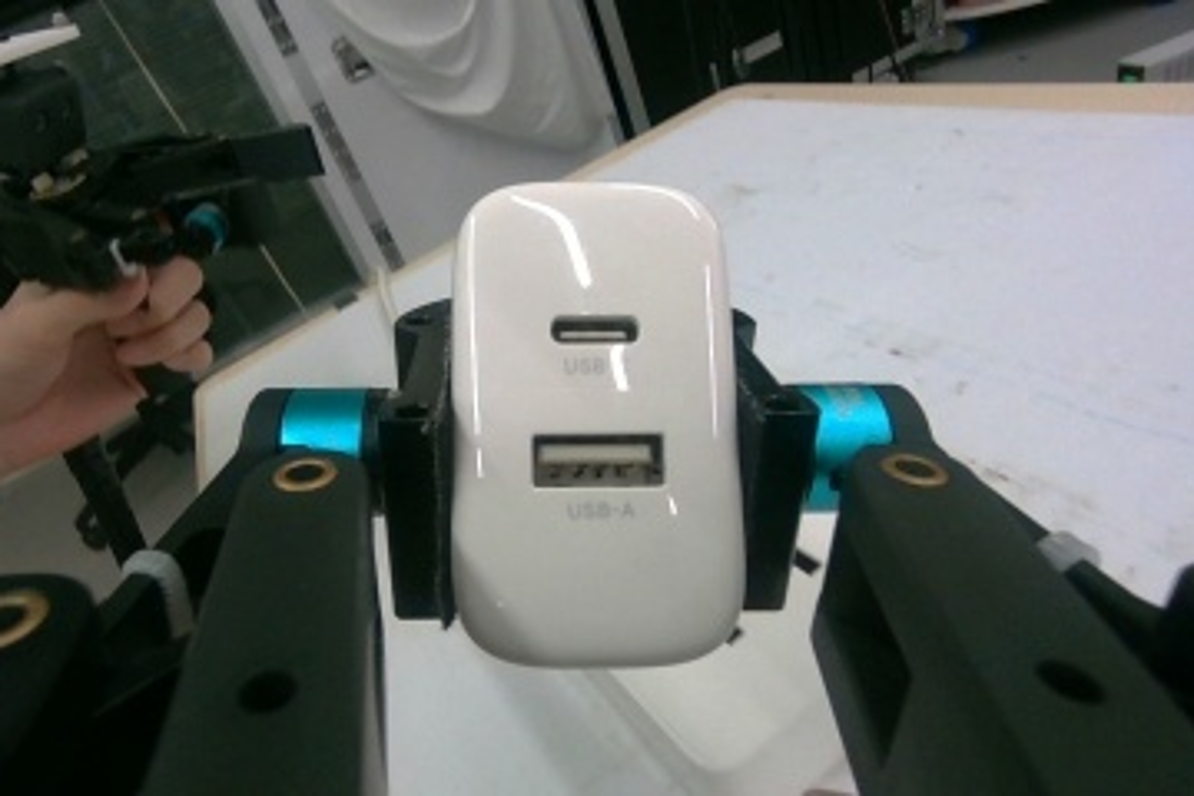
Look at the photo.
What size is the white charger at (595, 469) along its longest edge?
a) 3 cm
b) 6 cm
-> b
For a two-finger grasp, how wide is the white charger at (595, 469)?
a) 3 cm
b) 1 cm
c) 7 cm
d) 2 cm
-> a
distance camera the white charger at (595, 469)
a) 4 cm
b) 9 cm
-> b
